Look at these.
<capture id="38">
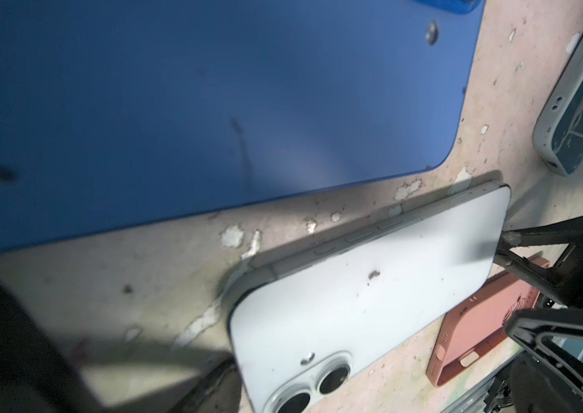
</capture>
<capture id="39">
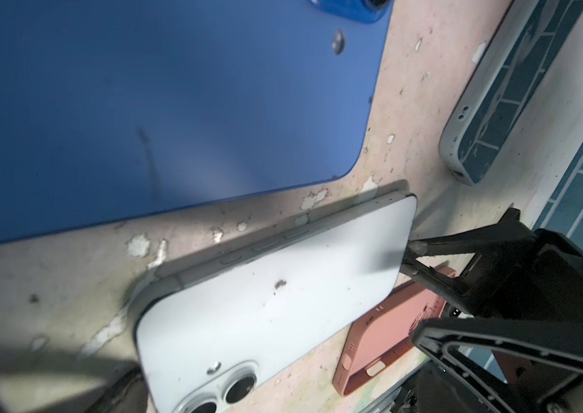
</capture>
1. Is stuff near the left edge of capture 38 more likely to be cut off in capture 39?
Yes
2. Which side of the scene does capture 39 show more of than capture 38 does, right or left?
Right
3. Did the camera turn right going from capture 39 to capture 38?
No
